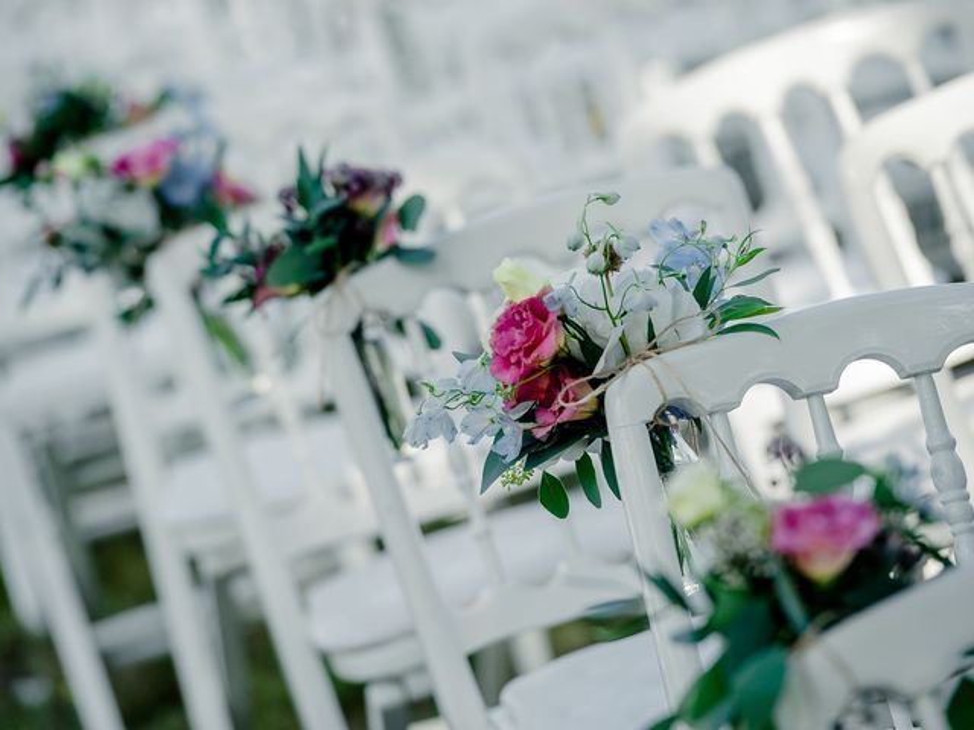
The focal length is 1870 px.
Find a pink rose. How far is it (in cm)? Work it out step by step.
Pixel: (824, 534)
Opposite edges: (772, 546), (878, 520)
Size in the image = sqrt((878 - 772)^2 + (546 - 520)^2) = 109 px
Real size ≈ 6.1 cm
Depth = focal length * real size / size in the image = 1870 * 6.1 / 109 = 104.7 cm
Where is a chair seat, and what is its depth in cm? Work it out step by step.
Pixel: (457, 572)
Opposite edges: (311, 621), (621, 514)
Size in the image = sqrt((621 - 311)^2 + (621 - 514)^2) = 328 px
Real size ≈ 34.6 cm
Depth = focal length * real size / size in the image = 1870 * 34.6 / 328 = 197.3 cm
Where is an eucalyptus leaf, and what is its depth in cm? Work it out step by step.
Pixel: (827, 475)
Opposite edges: (795, 481), (865, 469)
Size in the image = sqrt((865 - 795)^2 + (481 - 469)^2) = 71 px
Real size ≈ 4.0 cm
Depth = focal length * real size / size in the image = 1870 * 4.0 / 71 = 105.4 cm
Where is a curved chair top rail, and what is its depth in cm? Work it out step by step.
Pixel: (548, 233)
Opposite edges: (356, 291), (737, 178)
Size in the image = sqrt((737 - 356)^2 + (291 - 178)^2) = 397 px
Real size ≈ 34.5 cm
Depth = focal length * real size / size in the image = 1870 * 34.5 / 397 = 162.5 cm
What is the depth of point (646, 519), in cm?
118.3
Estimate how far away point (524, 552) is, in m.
1.947
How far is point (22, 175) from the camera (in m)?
2.570
